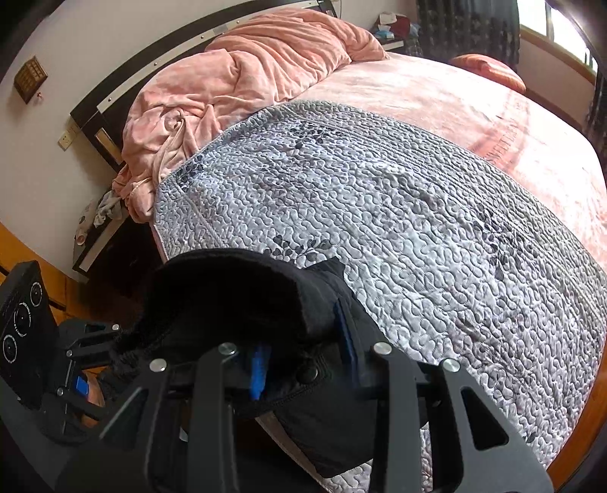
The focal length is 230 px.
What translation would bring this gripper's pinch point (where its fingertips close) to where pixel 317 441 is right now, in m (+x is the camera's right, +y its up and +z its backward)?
(0.020, -0.249, -0.129)

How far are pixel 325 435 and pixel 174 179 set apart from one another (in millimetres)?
810

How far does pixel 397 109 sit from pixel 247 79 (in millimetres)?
551

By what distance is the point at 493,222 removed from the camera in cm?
37.7

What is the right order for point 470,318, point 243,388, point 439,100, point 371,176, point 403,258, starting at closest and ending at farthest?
1. point 243,388
2. point 470,318
3. point 403,258
4. point 371,176
5. point 439,100

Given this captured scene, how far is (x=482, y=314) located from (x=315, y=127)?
26.79 inches

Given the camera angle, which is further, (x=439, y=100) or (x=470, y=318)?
(x=439, y=100)

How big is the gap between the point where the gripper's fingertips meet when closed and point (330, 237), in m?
0.346

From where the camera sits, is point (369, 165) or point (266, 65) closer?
point (369, 165)

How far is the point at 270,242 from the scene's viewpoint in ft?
1.649

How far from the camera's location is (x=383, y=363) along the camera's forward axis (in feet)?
0.234

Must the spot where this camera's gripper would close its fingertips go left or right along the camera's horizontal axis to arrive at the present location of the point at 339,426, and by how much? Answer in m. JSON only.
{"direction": "right", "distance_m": 0.051}

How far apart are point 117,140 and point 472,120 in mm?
1685

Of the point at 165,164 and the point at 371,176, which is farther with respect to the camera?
the point at 165,164

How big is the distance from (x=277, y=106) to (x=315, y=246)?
1.968ft

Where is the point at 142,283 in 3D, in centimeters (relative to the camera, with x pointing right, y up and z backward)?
(-102.6, -22.0, -121.3)

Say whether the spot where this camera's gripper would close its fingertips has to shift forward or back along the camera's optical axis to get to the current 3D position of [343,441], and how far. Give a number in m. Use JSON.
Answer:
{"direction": "forward", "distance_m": 0.122}

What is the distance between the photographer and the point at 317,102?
2.396ft

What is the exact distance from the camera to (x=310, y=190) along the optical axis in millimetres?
543

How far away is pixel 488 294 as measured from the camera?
0.318 meters

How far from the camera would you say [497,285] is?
319 millimetres

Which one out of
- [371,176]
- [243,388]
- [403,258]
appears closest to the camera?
[243,388]

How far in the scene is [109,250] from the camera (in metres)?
0.952

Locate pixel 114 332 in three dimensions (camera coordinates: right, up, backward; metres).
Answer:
(-0.156, -0.069, -0.135)

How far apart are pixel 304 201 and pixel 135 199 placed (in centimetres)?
59.1

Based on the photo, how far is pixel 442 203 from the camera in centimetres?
42.8

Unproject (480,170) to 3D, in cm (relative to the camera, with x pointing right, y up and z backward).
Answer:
(45.4, 20.1, -44.5)
